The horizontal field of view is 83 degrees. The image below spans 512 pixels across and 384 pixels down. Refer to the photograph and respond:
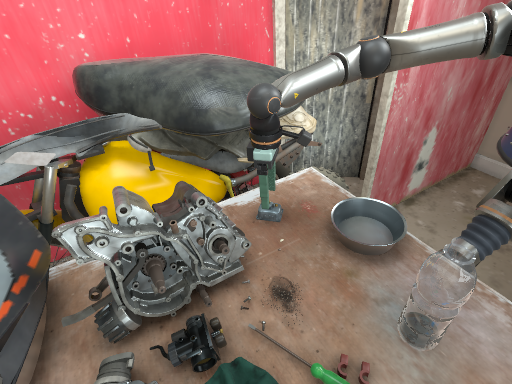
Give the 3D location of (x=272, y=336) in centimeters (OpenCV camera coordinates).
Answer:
(2.8, 24.3, 48.3)

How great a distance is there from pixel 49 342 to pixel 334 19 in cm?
160.8

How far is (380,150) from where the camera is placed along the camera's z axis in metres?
1.311

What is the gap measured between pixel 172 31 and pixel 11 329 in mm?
1214

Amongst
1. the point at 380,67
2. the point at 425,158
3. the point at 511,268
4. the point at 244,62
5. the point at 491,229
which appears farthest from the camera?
the point at 425,158

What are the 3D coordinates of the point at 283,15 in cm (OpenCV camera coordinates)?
(13.5, -87.0, 141.6)

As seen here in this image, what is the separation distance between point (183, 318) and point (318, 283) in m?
0.261

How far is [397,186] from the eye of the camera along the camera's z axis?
1.563m

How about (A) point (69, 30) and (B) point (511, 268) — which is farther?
(B) point (511, 268)

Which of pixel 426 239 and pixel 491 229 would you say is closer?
pixel 491 229

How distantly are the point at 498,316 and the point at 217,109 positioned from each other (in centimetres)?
76.2

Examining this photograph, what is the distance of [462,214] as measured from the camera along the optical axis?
157.3 centimetres

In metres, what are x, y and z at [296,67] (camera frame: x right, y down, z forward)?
(0.220, -0.675, 1.558)

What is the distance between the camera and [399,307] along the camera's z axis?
0.511 m

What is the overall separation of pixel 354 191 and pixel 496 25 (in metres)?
1.299

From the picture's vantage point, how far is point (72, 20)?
41.38 inches

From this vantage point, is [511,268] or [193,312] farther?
[511,268]

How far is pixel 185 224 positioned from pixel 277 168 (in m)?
0.880

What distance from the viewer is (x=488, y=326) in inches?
18.71

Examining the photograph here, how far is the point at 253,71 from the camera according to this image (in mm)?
936

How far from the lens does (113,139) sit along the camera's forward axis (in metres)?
0.903

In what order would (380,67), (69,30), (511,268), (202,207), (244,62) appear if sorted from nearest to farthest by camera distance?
(202,207) → (380,67) → (244,62) → (69,30) → (511,268)

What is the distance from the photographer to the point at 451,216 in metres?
1.565
